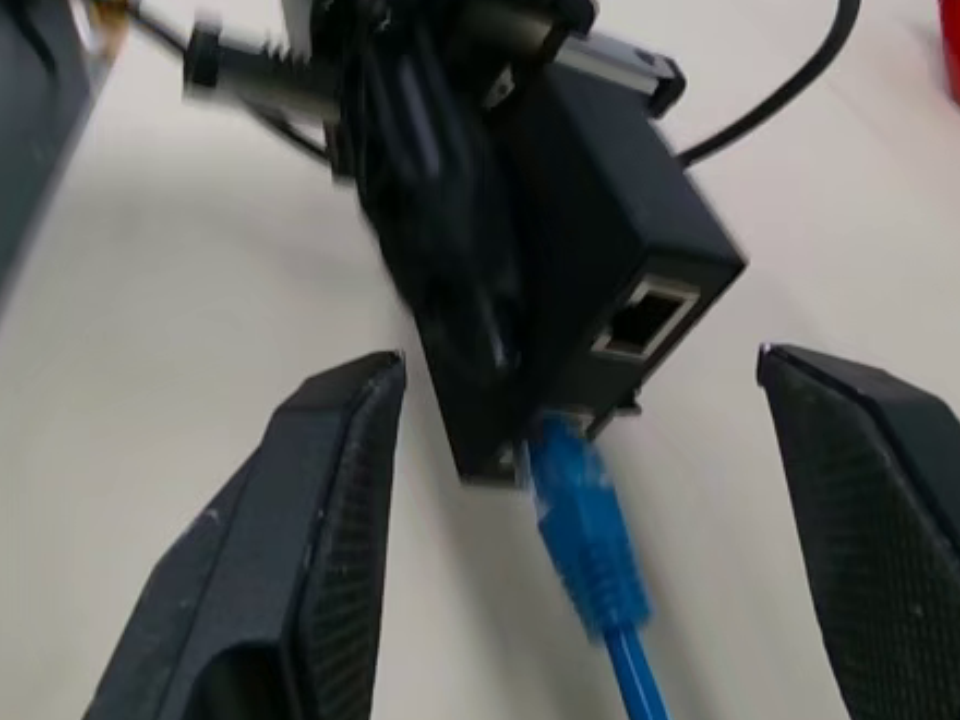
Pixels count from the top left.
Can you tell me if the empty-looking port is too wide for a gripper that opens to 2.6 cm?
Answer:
No
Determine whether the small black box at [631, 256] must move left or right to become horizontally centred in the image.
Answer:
Left
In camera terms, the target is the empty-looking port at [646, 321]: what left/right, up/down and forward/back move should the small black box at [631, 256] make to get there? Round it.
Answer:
Right 0 cm, down 1 cm and forward 1 cm
